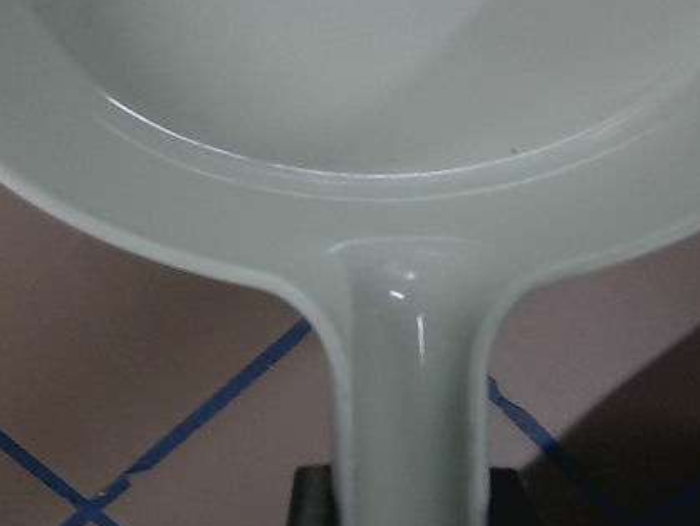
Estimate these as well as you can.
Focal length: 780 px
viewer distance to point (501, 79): 21 cm
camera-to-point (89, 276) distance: 44 cm
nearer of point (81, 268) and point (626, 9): point (626, 9)
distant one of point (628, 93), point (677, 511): point (677, 511)
